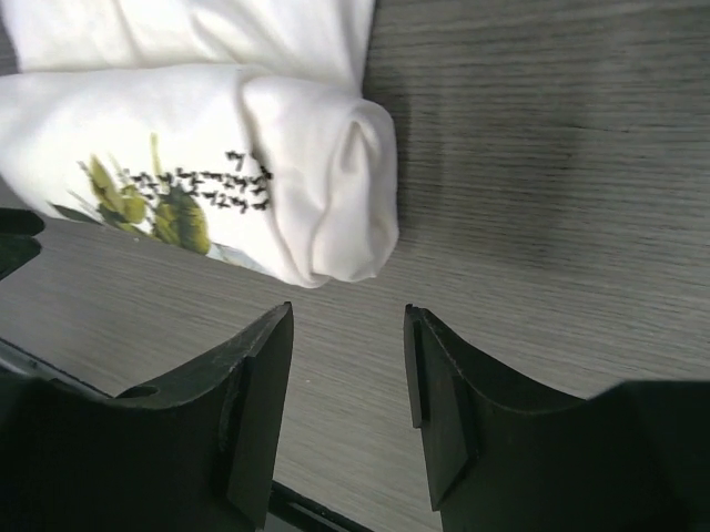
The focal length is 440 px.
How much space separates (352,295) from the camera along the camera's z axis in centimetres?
21.1

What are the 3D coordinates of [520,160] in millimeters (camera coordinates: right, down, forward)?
(57, -37, 150)

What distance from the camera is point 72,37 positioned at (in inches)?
8.65

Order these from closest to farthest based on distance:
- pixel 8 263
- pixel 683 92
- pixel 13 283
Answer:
pixel 683 92
pixel 8 263
pixel 13 283

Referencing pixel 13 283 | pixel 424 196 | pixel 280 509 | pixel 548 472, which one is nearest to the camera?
pixel 548 472

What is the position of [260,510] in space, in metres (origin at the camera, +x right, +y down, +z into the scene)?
(-0.023, 0.059, 0.103)

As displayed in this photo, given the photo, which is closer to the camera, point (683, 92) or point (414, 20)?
point (683, 92)

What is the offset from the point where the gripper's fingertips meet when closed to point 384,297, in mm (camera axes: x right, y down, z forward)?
(16, -3, 53)

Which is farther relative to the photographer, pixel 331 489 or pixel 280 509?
pixel 280 509

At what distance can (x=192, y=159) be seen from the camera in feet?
0.569

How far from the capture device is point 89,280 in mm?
336

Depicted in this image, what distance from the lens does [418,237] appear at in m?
0.181

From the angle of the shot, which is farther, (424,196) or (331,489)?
(331,489)

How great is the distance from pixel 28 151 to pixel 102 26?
7.4 cm

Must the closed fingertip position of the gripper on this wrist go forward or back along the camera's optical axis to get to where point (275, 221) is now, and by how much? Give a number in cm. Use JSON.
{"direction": "forward", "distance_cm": 2.0}

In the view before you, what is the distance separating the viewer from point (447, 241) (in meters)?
0.176

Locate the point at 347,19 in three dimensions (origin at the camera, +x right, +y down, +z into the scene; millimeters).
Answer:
(-3, -87, 152)

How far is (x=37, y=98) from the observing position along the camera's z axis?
222 mm

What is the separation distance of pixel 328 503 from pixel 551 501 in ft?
0.922

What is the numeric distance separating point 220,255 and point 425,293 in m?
0.097

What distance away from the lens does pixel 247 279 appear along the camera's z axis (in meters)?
0.244

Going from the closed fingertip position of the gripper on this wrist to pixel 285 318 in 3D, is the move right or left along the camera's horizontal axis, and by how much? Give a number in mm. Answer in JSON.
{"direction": "left", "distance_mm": 19}

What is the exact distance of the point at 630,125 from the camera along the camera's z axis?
131 millimetres

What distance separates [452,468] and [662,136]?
11.6 centimetres

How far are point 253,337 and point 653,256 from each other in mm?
130

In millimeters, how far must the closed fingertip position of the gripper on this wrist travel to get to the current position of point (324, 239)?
32

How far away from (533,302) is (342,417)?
0.135 m
